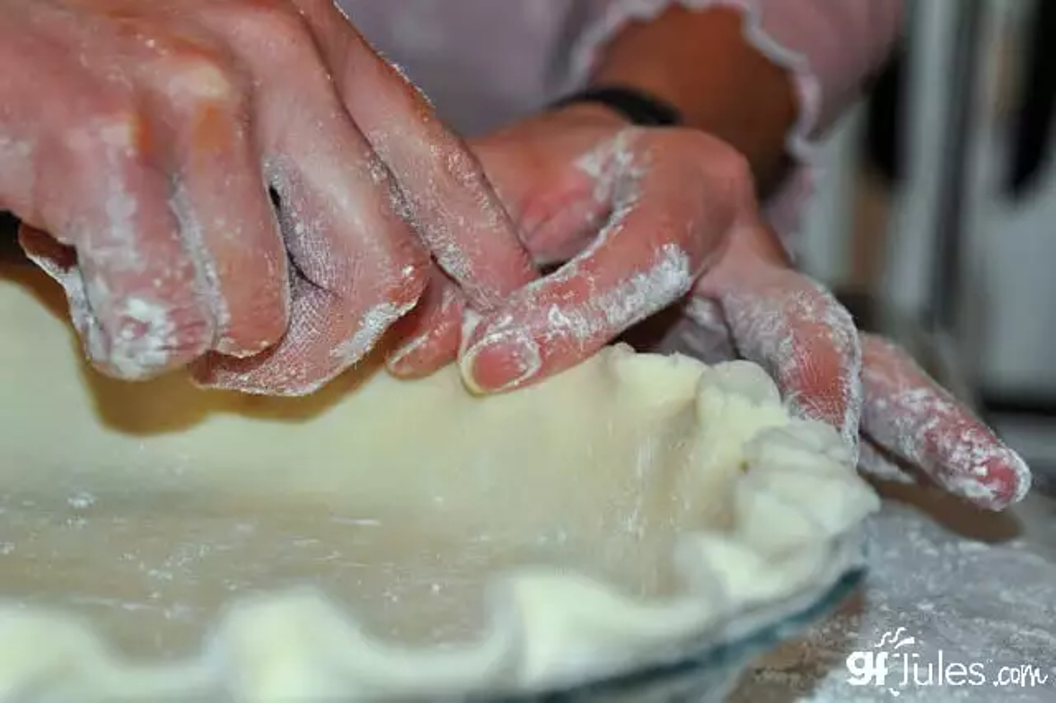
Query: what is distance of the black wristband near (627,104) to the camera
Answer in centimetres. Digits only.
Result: 52
